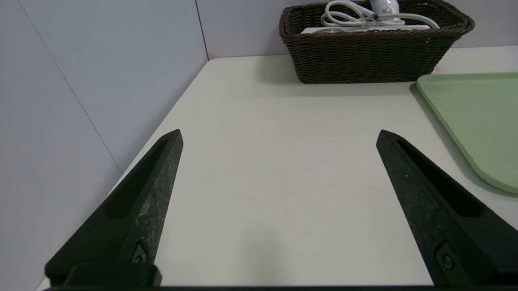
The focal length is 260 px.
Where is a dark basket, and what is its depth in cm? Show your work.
Pixel: (374, 56)
Edges: (285, 44), (458, 38)
Apparent size = sqrt((458 - 285)**2 + (44 - 38)**2) = 173 px
Actual size ~ 25.8 cm
Distance from the camera = focal length * actual size / apparent size = 260 * 25.8 / 173 = 38.8 cm
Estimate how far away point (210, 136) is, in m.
0.398
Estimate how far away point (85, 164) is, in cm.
30.1
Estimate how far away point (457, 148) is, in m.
0.325
